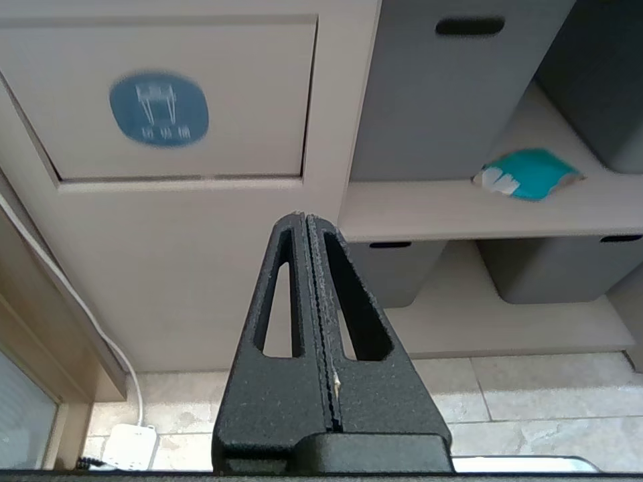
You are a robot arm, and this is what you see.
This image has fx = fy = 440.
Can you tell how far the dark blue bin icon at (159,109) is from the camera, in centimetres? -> 46.0 cm.
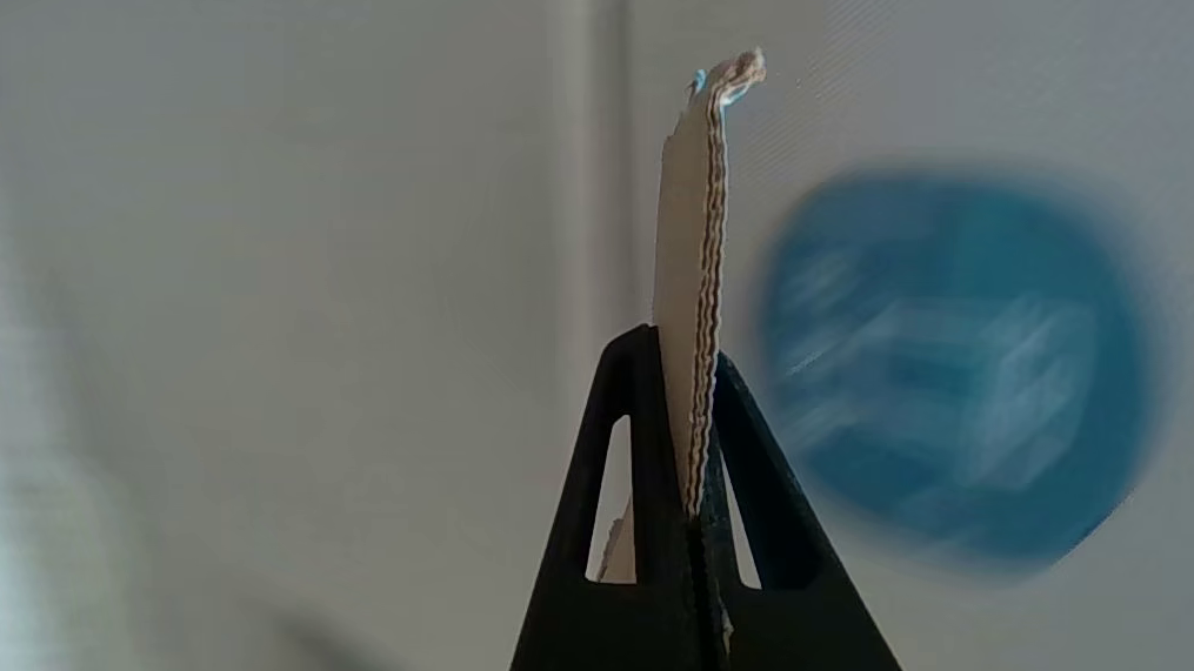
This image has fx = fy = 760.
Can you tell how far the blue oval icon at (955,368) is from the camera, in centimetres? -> 17.8 cm.
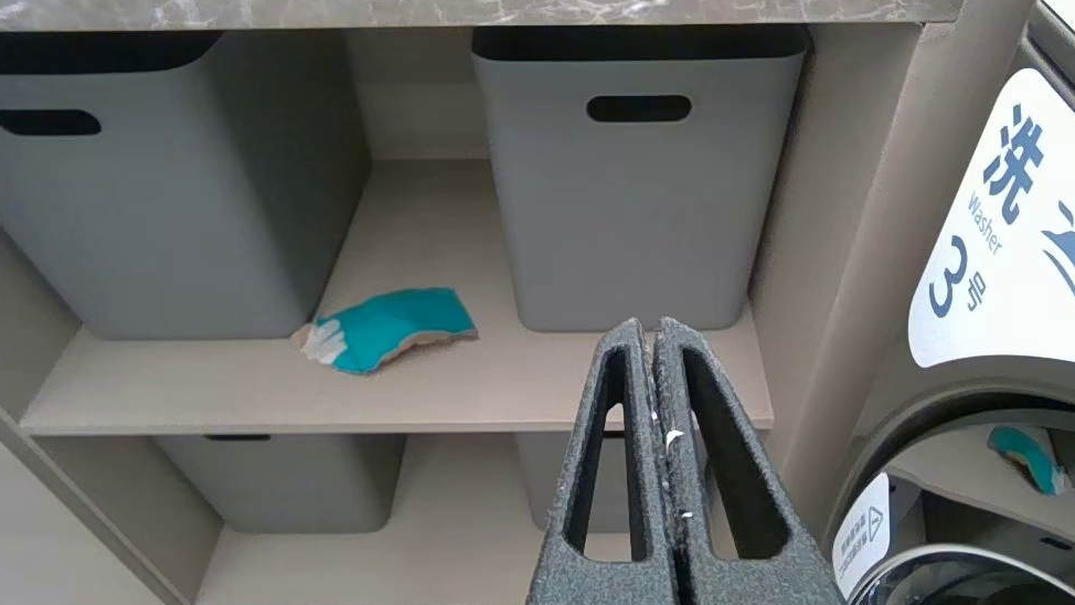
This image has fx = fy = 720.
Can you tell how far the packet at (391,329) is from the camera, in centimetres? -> 73.1 cm.
